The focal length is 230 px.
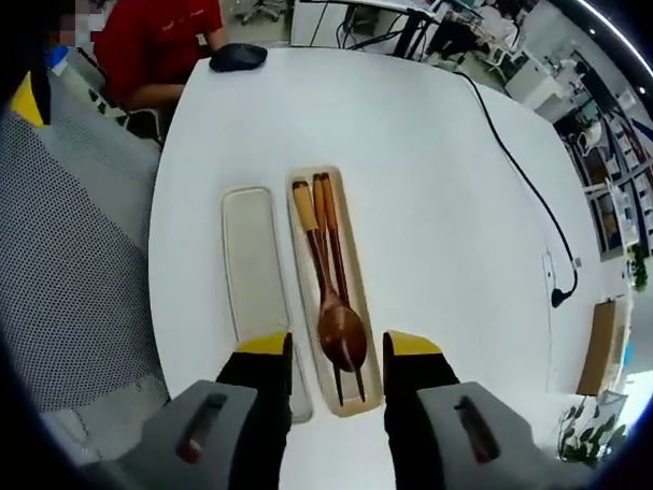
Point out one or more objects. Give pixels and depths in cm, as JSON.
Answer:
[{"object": "black mouse", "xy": [238, 56], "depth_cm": 24.8}, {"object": "wooden spoon", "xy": [339, 328], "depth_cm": 17.9}, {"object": "white table", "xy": [439, 197], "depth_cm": 25.5}, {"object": "cutlery case", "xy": [348, 395], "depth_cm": 18.0}]

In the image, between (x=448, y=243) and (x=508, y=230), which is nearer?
(x=448, y=243)

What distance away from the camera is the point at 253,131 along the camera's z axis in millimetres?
240

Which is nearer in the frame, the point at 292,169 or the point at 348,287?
the point at 348,287

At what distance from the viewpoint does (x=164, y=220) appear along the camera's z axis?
0.200 meters

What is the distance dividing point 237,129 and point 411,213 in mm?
231

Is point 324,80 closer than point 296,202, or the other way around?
point 296,202

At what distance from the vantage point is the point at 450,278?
0.757 feet

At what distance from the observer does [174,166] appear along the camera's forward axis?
21.6 centimetres

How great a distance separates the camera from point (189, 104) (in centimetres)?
24.0

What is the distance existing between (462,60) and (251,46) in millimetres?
2591

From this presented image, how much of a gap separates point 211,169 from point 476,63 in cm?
384.0

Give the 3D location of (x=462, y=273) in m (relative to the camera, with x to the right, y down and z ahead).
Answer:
(0.160, 0.036, 0.235)

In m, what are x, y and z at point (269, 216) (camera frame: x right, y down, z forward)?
(-0.056, -0.028, 0.218)

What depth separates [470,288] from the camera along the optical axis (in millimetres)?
232

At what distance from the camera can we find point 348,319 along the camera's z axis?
18.3cm

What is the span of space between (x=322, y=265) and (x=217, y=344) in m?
0.126

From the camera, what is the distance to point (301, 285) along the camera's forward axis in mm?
207
